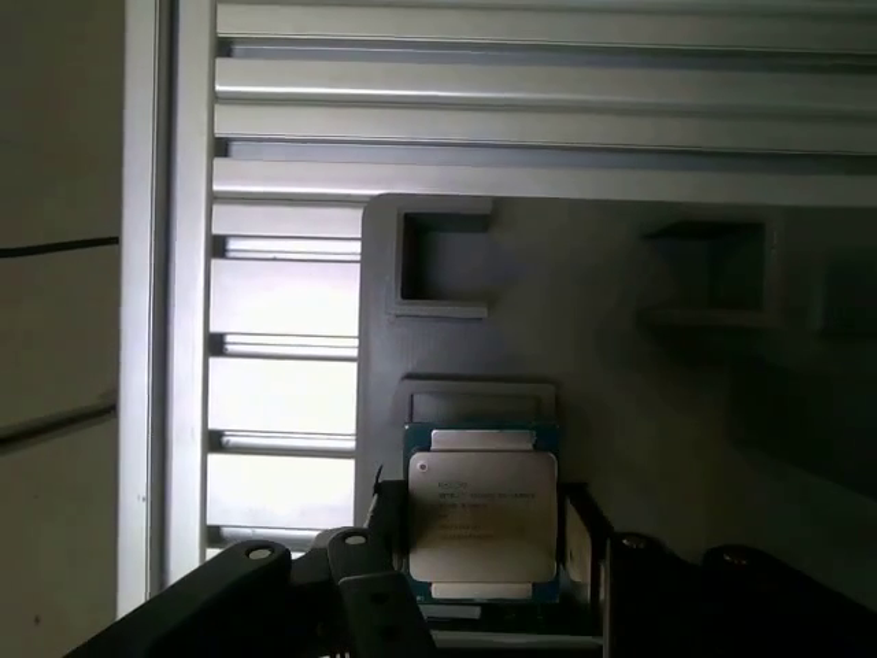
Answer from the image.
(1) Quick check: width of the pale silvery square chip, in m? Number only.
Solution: 0.042
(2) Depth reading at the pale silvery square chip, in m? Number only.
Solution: 0.153
